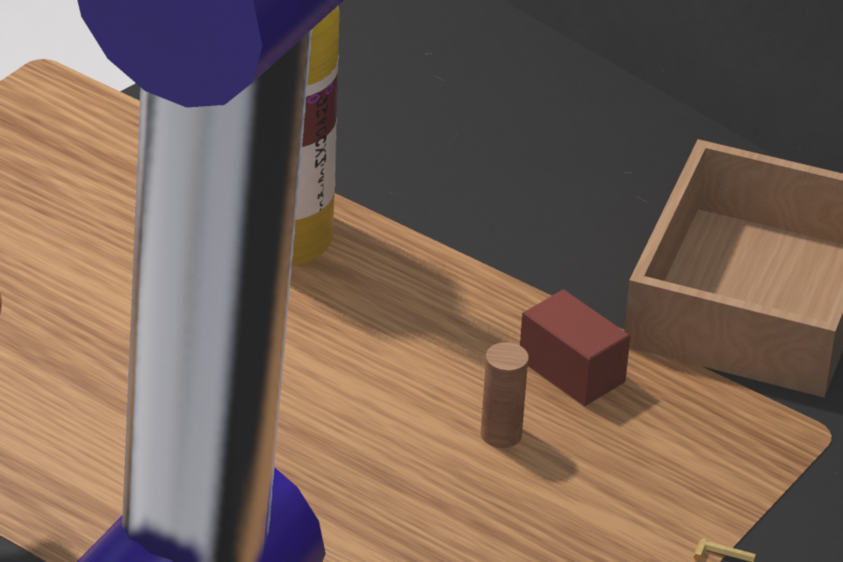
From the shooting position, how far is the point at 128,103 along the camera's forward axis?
7.487 ft

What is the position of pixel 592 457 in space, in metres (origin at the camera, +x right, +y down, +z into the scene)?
(0.110, 0.114, 2.002)

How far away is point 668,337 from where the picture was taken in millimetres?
2072

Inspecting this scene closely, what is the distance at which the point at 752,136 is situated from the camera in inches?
95.72

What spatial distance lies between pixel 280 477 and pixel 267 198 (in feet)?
0.876

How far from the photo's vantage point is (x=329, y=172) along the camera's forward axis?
6.945 feet

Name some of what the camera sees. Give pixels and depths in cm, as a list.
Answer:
- cylinder (504, 394): 197.7 cm
- block (574, 347): 202.2 cm

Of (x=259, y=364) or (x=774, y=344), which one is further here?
(x=774, y=344)

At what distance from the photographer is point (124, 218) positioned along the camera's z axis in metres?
2.176

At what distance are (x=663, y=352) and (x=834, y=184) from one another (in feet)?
0.600

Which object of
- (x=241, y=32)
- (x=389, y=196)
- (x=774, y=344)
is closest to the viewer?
(x=241, y=32)

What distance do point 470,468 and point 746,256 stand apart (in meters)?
0.296

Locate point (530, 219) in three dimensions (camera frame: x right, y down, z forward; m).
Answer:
(0.077, -0.043, 2.195)

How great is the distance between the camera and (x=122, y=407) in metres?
2.022

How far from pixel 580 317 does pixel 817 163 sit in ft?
1.366

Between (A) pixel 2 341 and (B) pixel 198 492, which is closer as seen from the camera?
(B) pixel 198 492

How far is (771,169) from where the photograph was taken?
2.163 meters

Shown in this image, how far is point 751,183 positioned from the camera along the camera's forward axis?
2176 millimetres
